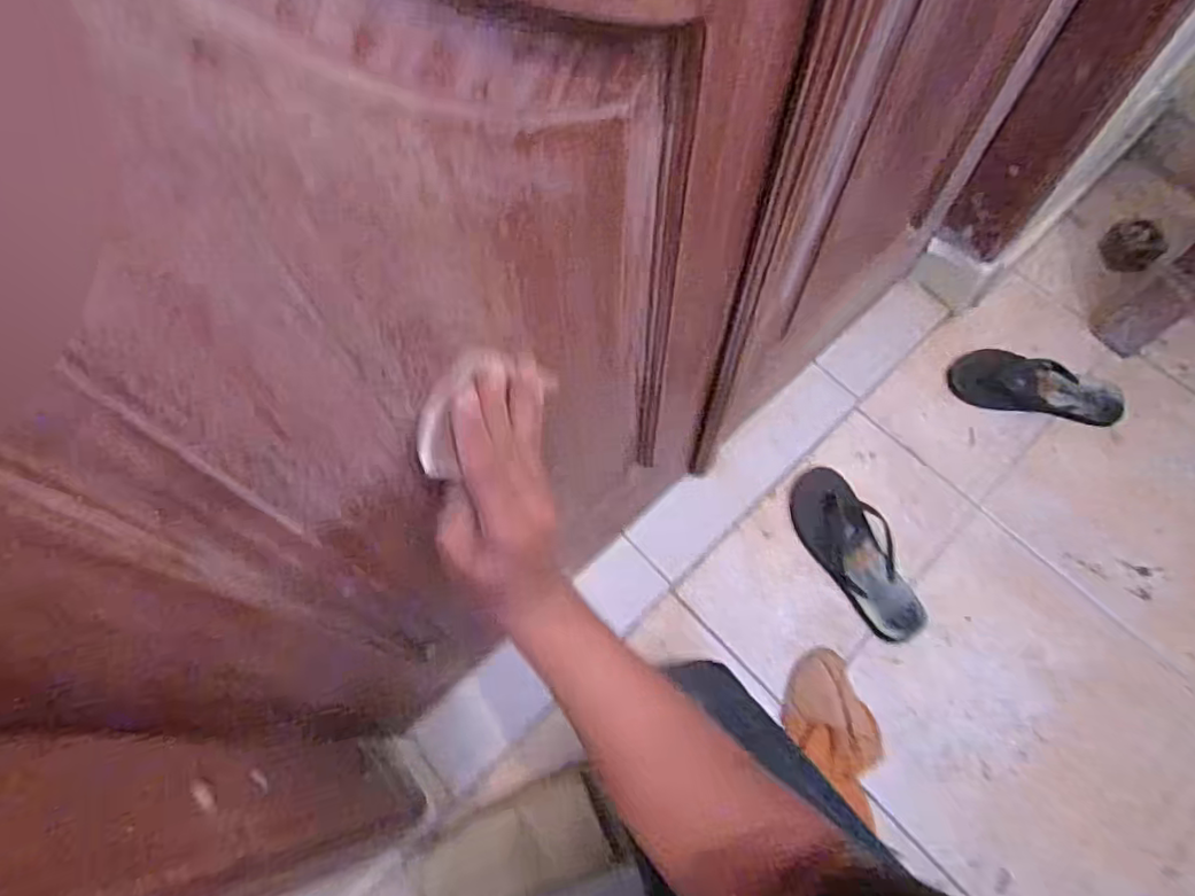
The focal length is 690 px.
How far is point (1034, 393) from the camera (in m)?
1.022
